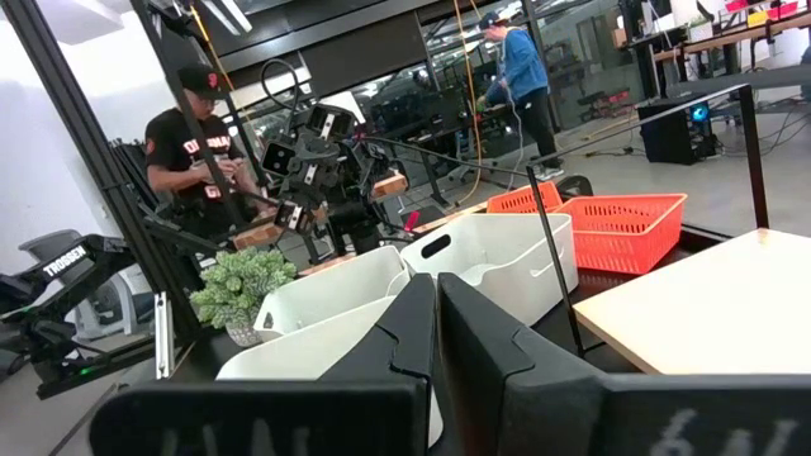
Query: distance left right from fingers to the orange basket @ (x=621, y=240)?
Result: Right: 233 mm
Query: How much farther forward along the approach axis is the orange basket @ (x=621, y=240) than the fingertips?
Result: 335 mm
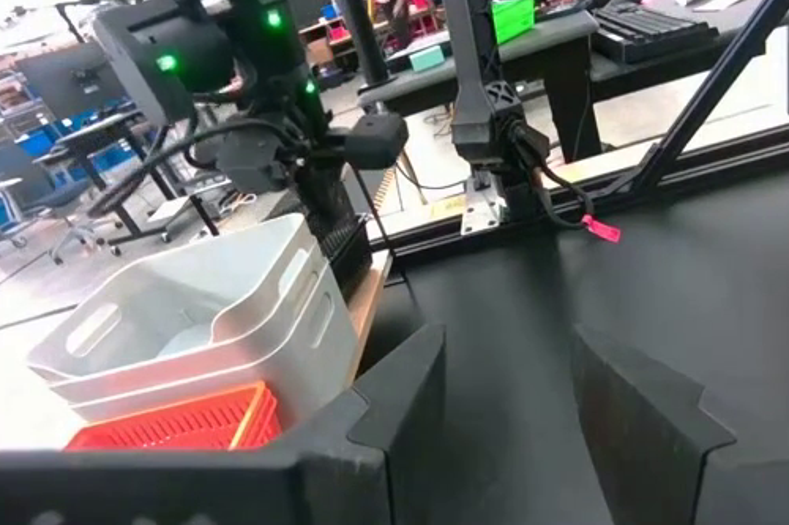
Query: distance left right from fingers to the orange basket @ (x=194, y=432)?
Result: Left: 197 mm
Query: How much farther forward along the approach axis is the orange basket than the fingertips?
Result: 191 mm
